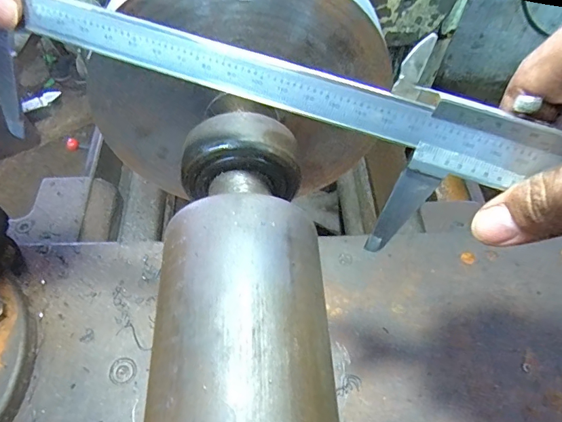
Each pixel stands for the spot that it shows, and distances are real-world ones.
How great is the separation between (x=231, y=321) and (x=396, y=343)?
20.3 cm

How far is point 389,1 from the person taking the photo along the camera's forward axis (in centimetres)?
51.8

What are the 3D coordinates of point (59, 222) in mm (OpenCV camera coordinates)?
(-231, 12, 403)

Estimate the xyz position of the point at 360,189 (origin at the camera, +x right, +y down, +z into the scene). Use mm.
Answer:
(99, -26, 519)

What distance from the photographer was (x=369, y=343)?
0.960 feet

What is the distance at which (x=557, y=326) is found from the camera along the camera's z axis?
305 mm

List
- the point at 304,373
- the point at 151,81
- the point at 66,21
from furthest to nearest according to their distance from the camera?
the point at 151,81 > the point at 66,21 > the point at 304,373

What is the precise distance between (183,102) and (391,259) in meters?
0.21

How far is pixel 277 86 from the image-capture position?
0.504ft

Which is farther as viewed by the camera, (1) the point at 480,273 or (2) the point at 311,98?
(1) the point at 480,273

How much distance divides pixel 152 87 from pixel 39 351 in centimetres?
21.1

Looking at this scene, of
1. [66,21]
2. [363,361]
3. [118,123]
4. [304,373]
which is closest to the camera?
[304,373]

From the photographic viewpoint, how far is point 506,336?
300 millimetres

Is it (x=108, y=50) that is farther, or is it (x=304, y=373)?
(x=108, y=50)

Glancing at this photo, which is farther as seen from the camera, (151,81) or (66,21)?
(151,81)

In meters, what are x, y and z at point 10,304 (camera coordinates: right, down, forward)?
(-0.199, 0.069, 0.277)

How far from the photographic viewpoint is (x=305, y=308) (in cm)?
14.1

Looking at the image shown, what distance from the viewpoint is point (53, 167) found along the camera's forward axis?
439mm

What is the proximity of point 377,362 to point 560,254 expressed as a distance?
0.603 ft

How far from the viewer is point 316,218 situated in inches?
22.76

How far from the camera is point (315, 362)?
5.17 inches

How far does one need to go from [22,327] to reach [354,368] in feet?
0.79

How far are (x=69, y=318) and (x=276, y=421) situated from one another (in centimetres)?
24.5
